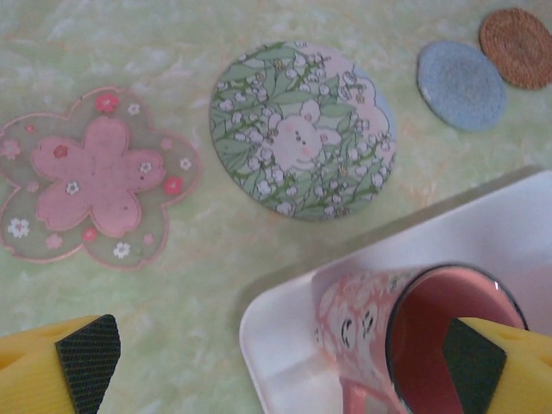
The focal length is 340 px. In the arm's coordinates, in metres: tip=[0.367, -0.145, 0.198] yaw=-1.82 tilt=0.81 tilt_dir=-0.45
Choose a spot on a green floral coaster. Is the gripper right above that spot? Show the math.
Green floral coaster: at (301, 129)
Spot straight below the gripper: (233, 305)
Error right in the picture ≈ 0.056 m
Error up in the picture ≈ 0.158 m
Picture right, in the arm's axes = (cos(yaw), sin(yaw)) = (cos(-1.82), sin(-1.82)) = (-0.247, -0.969)
Picture up, in the arm's axes = (-sin(yaw), cos(yaw)) = (0.969, -0.247)
Move = error right × picture right + error up × picture up = 0.056 × (-0.247, -0.969) + 0.158 × (0.969, -0.247) = (0.139, -0.093) m
Goal = tip + move = (0.367, -0.145) + (0.139, -0.093) = (0.506, -0.238) m
Length of the move = √(0.139² + (-0.093)²) = 0.167 m
Lined up (within 0.02 m)? 0.167 ≥ 0.02, so no
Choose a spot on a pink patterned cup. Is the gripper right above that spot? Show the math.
Pink patterned cup: at (406, 332)
Spot straight below the gripper: (233, 305)
Error right in the picture ≈ 0.141 m
Error up in the picture ≈ -0.020 m
Picture right, in the arm's axes = (cos(yaw), sin(yaw)) = (cos(-1.82), sin(-1.82)) = (-0.247, -0.969)
Picture up, in the arm's axes = (-sin(yaw), cos(yaw)) = (0.969, -0.247)
Move = error right × picture right + error up × picture up = 0.141 × (-0.247, -0.969) + (-0.020) × (0.969, -0.247) = (-0.054, -0.132) m
Goal = tip + move = (0.367, -0.145) + (-0.054, -0.132) = (0.313, -0.277) m
Length of the move = √((-0.054)² + (-0.132)²) = 0.143 m
Lined up (within 0.02 m)? 0.143 ≥ 0.02, so no
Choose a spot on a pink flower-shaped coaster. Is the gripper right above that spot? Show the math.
Pink flower-shaped coaster: at (95, 176)
Spot straight below the gripper: (233, 305)
Error right in the picture ≈ -0.115 m
Error up in the picture ≈ 0.098 m
Picture right, in the arm's axes = (cos(yaw), sin(yaw)) = (cos(-1.82), sin(-1.82)) = (-0.247, -0.969)
Picture up, in the arm's axes = (-sin(yaw), cos(yaw)) = (0.969, -0.247)
Move = error right × picture right + error up × picture up = -0.115 × (-0.247, -0.969) + 0.098 × (0.969, -0.247) = (0.123, 0.087) m
Goal = tip + move = (0.367, -0.145) + (0.123, 0.087) = (0.490, -0.058) m
Length of the move = √(0.123² + 0.087²) = 0.151 m
Lined up (within 0.02 m)? 0.151 ≥ 0.02, so no
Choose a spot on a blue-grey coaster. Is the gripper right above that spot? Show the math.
Blue-grey coaster: at (461, 85)
Spot straight below the gripper: (233, 305)
Error right in the picture ≈ 0.234 m
Error up in the picture ≈ 0.230 m
Picture right, in the arm's axes = (cos(yaw), sin(yaw)) = (cos(-1.82), sin(-1.82)) = (-0.247, -0.969)
Picture up, in the arm's axes = (-sin(yaw), cos(yaw)) = (0.969, -0.247)
Move = error right × picture right + error up × picture up = 0.234 × (-0.247, -0.969) + 0.230 × (0.969, -0.247) = (0.165, -0.284) m
Goal = tip + move = (0.367, -0.145) + (0.165, -0.284) = (0.532, -0.429) m
Length of the move = √(0.165² + (-0.284)²) = 0.328 m
Lined up (within 0.02 m)? 0.328 ≥ 0.02, so no
